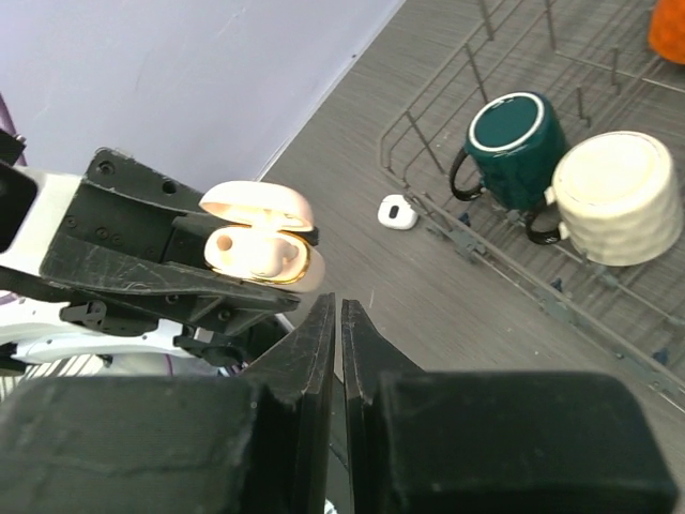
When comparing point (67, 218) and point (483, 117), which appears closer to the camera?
point (67, 218)

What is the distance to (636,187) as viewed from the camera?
1.011 ft

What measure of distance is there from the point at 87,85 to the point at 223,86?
19.2 centimetres

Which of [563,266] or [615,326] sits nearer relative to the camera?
[615,326]

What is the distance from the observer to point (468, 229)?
331 mm

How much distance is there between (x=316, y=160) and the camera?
0.667 m

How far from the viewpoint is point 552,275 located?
1.429 feet

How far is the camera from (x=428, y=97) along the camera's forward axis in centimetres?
59.9

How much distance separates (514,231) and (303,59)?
0.482m

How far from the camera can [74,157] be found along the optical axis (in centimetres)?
59.3

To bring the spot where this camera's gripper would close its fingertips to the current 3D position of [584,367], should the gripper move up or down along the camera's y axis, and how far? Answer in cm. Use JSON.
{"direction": "down", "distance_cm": 8.8}

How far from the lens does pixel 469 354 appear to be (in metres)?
0.449

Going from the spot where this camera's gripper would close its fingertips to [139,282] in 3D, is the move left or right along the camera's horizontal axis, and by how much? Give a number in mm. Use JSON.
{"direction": "left", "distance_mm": 93}

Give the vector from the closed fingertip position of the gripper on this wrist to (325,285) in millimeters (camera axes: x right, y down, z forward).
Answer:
(-22, 21, 423)

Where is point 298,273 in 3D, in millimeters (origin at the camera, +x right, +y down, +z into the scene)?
(-19, 7, 171)

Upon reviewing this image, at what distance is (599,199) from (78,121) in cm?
63.2

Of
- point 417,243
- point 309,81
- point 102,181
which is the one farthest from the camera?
point 309,81

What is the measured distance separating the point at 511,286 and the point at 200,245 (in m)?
0.342

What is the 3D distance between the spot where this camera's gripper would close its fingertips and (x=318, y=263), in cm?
3.6

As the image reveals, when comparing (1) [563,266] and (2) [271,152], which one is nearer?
(1) [563,266]

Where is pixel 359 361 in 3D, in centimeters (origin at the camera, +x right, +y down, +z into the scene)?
(0.3, 2.1, 8.6)

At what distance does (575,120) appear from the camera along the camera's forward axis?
0.478 metres

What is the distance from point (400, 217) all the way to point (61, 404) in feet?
1.665

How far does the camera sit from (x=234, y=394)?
3.3cm

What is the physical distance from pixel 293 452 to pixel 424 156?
0.550m

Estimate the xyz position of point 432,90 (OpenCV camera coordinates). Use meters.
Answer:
(0.128, -0.239, 0.601)

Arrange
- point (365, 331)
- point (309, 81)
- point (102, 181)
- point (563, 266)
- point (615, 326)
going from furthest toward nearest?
point (309, 81), point (563, 266), point (615, 326), point (102, 181), point (365, 331)
